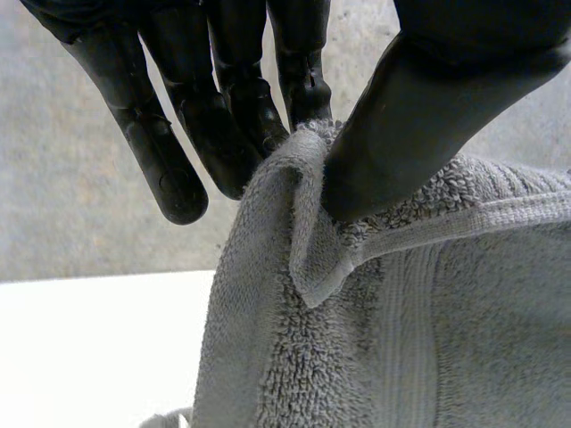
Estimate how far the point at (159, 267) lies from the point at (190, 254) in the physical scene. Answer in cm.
I get 6.3 centimetres.
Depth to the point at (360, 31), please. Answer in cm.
The depth is 79.9 centimetres.
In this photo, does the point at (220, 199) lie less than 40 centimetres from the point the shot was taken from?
no
